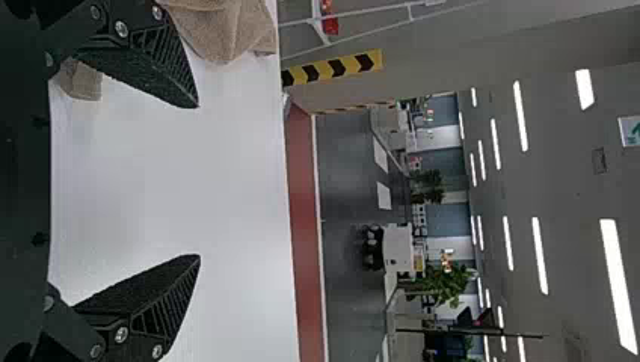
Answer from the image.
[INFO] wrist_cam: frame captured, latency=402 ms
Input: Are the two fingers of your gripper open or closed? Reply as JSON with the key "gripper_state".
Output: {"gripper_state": "open"}
Input: Which of these is closer to the viewer: the spot at (328, 134) or the spot at (260, 294)?
Output: spot at (260, 294)
Input: Guess how far the spot at (381, 239) is from the lens. Report lengths in meters. A rough figure will do.
Output: 5.1
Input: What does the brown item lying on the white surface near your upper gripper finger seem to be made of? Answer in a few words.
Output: Soft woven or terry-like fabric
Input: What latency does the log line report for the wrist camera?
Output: The log line reports a latency of 402 ms.
Input: Could you estimate how far the spot seen at (227, 26) is from the camera (meters)? A rough figure will do.
Output: 0.4
Input: distance from the spot at (260, 294) to the spot seen at (227, 26) (meters)? A rough figure will do.
Output: 0.3
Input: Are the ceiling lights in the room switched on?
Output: Yes, the ceiling lights are on.
